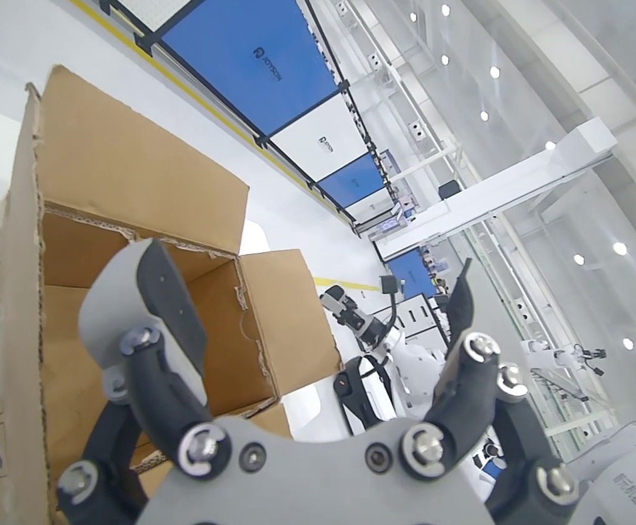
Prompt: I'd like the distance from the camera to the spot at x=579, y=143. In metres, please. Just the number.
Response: 5.083

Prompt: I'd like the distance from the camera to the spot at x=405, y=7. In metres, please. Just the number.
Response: 6.221

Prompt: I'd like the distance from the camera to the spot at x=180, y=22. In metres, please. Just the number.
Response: 1.921

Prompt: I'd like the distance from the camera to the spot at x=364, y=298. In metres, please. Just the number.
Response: 4.672

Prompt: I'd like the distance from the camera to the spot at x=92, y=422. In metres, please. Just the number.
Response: 0.353

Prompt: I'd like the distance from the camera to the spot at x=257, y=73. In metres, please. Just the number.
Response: 2.505

